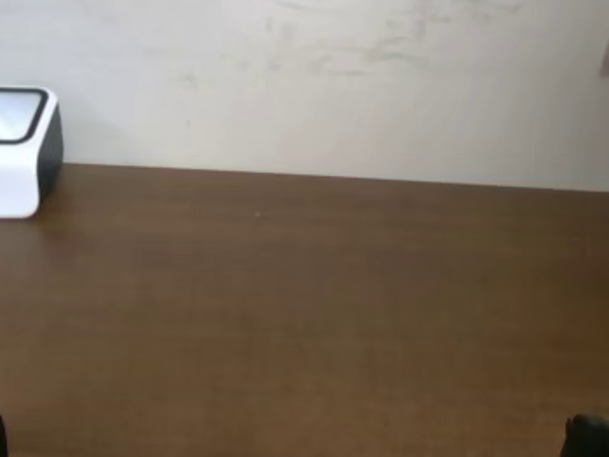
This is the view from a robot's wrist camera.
1. which one is more distant pixel (192, 239) or pixel (117, 124)
Pixel (117, 124)
2. which one is more distant pixel (475, 252) or pixel (478, 407)
Pixel (475, 252)
3. which one is more distant pixel (213, 18) or pixel (588, 304)
Pixel (213, 18)
4. So how far away from us is pixel (311, 218) in this picture? (Unit: centimetres) Roughly is fine.
54cm
